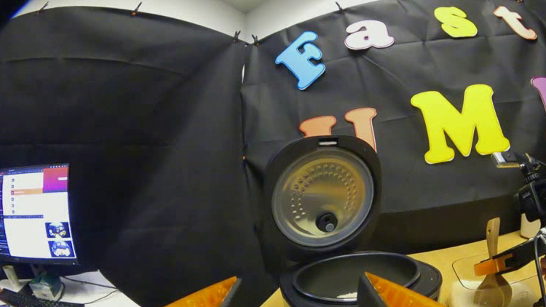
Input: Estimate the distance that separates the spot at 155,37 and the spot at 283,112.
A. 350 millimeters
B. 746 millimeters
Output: B
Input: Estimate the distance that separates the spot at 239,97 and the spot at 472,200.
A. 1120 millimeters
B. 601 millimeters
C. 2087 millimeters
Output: A
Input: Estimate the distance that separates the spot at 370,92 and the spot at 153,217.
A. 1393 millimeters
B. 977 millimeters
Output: B
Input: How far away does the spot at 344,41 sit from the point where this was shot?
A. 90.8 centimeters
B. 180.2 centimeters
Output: A
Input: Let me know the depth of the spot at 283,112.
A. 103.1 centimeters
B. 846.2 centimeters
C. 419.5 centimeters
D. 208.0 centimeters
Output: A
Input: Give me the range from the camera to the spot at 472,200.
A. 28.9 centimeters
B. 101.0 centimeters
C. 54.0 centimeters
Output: C
